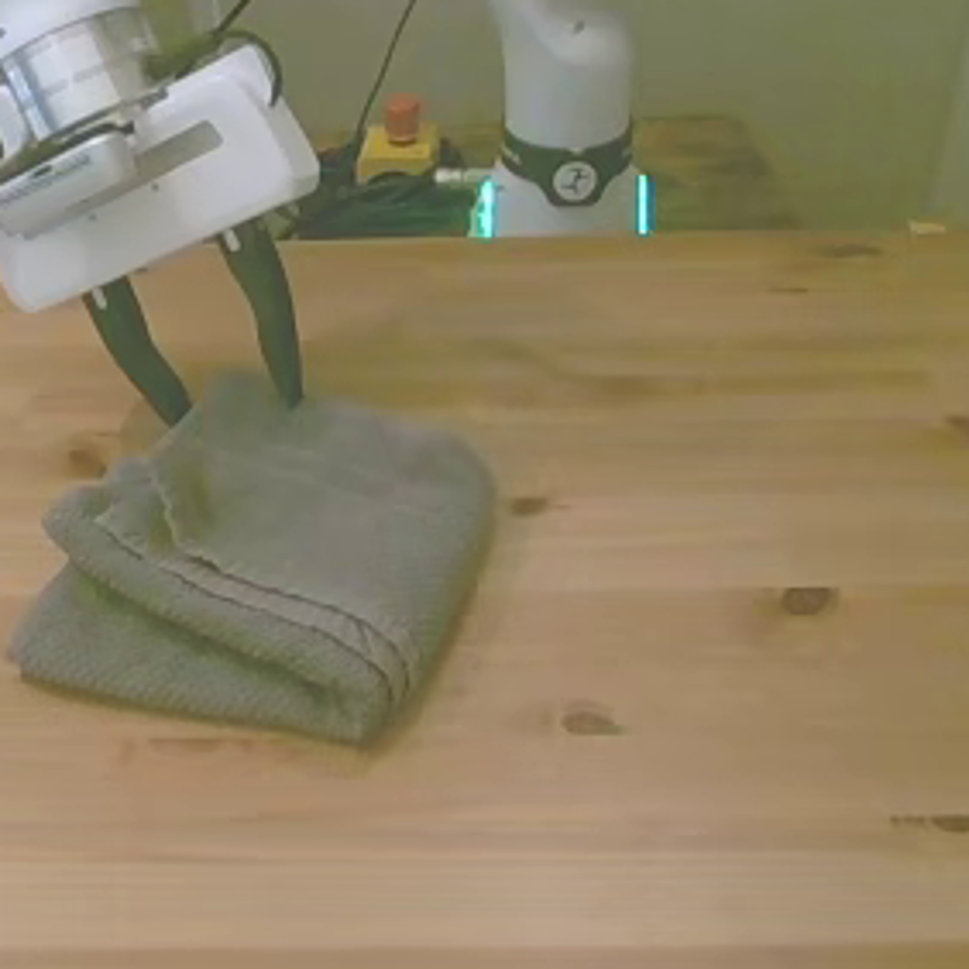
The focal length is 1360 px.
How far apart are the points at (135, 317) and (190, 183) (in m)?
0.100
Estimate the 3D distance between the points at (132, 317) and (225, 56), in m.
0.161
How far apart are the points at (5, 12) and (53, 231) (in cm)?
12.1
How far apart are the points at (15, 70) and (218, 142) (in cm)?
11.0
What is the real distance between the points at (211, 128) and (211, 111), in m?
0.010
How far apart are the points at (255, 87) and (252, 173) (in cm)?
4.3
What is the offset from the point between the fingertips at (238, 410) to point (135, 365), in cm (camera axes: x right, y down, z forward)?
-5.8, -2.5, 0.4
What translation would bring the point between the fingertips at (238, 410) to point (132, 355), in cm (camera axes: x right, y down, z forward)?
-6.0, -3.0, 0.2
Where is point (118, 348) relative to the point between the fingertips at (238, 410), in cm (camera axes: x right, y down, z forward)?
-6.8, -3.4, 0.5
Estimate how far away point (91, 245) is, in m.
0.735
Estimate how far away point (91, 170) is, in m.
0.723
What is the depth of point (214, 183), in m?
0.694
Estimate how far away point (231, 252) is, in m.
0.711
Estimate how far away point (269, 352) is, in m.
0.720
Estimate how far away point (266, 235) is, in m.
0.716
